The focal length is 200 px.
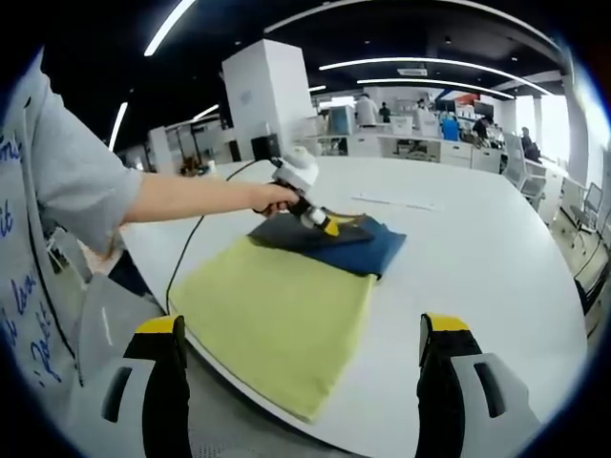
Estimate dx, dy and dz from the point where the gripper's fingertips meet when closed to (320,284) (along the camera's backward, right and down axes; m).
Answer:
(-0.208, 0.020, 0.038)

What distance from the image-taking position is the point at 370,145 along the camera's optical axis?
2235 mm

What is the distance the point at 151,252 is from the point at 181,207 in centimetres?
44.9

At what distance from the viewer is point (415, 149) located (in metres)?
3.97

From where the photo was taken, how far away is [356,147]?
2.33 meters

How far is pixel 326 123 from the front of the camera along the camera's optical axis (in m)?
2.52

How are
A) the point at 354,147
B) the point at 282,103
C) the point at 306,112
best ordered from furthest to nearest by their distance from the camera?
the point at 306,112 → the point at 282,103 → the point at 354,147

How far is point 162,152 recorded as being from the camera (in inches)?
205.28

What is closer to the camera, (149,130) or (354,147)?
(354,147)

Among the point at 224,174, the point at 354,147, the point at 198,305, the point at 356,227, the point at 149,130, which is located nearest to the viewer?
the point at 198,305

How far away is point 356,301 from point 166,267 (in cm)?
47.7

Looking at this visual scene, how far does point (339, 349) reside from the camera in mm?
226

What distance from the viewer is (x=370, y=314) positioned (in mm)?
265

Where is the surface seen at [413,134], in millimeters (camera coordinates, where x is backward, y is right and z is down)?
(-1953, 1333, -1146)

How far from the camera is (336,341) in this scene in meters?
0.24

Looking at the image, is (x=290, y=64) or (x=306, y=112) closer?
(x=290, y=64)

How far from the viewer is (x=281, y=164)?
1.206 feet

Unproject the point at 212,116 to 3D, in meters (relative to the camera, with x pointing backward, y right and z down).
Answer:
(-5.514, -2.986, -3.774)

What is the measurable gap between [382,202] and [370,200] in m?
0.04

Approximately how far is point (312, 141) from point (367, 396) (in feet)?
11.79

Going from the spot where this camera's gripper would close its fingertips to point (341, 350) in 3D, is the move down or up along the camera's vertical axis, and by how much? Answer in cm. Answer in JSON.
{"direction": "down", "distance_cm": 10.0}

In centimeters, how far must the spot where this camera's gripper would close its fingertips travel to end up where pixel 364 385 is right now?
14.8

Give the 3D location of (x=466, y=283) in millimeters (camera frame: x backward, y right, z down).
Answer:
(-256, 285, 94)

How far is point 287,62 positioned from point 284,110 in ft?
3.05

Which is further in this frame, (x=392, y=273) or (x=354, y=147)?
(x=354, y=147)

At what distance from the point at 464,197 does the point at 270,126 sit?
2920mm

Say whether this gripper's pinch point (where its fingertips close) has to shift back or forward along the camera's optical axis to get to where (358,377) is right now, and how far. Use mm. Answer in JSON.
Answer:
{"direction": "forward", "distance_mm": 60}
